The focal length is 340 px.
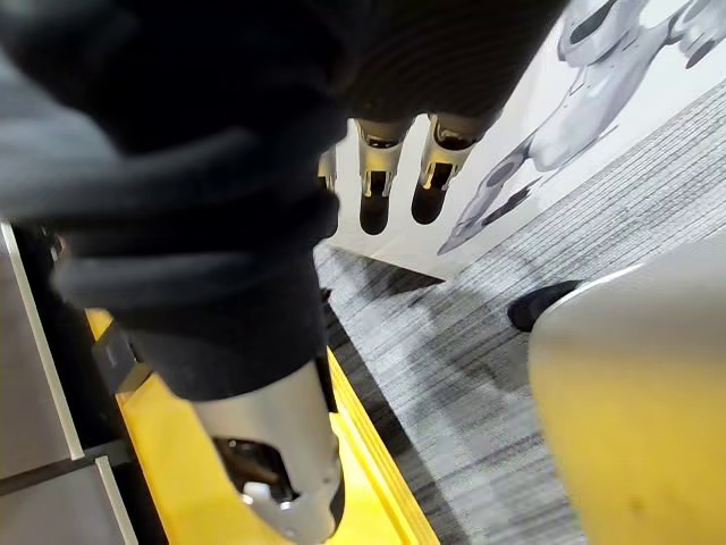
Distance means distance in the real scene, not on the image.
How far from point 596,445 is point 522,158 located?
0.800 feet

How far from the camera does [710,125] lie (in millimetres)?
423

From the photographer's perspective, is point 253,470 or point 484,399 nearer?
point 253,470

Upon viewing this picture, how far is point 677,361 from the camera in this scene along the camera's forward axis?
0.299ft

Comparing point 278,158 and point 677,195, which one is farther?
point 677,195

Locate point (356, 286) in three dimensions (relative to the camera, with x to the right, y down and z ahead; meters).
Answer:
(0.007, 0.000, 0.633)

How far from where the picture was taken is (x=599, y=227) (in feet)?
1.564

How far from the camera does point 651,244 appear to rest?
451 millimetres

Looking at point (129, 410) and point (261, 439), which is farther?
point (129, 410)

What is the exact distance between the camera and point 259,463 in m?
0.072

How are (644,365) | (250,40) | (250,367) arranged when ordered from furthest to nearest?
(644,365), (250,367), (250,40)

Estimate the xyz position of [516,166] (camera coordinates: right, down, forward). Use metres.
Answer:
(0.144, -0.106, 0.299)

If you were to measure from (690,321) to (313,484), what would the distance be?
0.351 ft

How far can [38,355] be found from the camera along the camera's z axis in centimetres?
71.7

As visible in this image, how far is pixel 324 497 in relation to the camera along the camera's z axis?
3.38 inches

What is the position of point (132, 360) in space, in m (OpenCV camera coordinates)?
(-0.345, 0.115, 0.535)

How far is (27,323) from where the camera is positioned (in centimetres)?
73.0

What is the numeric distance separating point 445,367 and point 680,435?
1.597 ft

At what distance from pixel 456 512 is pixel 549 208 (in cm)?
50.4

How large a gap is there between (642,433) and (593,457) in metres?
0.026

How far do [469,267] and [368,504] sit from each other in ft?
1.194

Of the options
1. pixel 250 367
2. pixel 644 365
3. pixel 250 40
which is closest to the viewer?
pixel 250 40

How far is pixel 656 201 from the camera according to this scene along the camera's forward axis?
45.1cm
